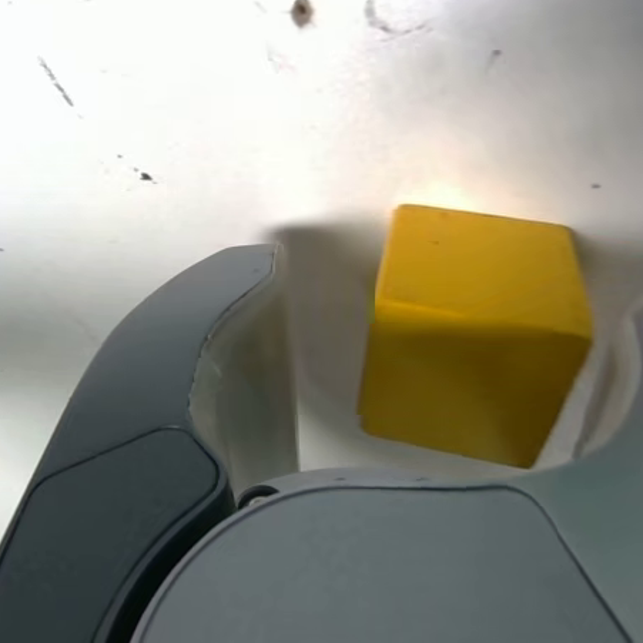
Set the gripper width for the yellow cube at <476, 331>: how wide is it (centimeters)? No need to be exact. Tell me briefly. The real width of the yellow cube at <476, 331> is roughly 4 centimetres.
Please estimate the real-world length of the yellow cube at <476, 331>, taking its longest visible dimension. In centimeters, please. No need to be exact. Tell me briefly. The actual length of the yellow cube at <476, 331> is close to 5 centimetres.
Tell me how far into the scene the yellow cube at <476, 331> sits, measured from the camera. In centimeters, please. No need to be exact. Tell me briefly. The yellow cube at <476, 331> lies at roughly 10 centimetres from the camera.
